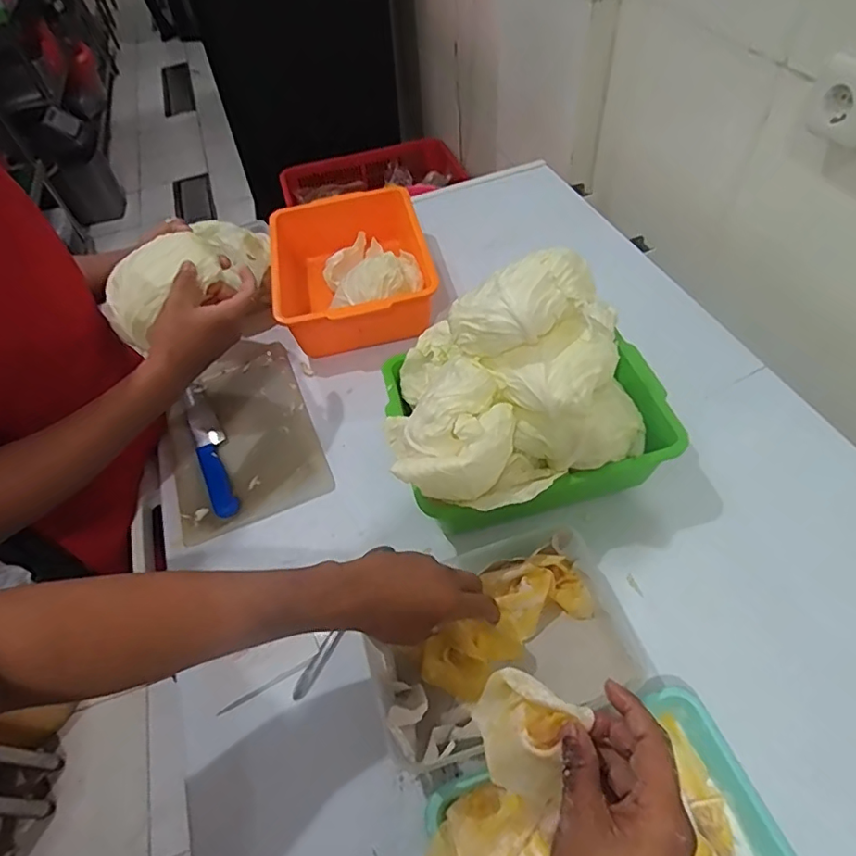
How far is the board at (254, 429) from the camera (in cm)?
75.6
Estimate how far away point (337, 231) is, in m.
0.81
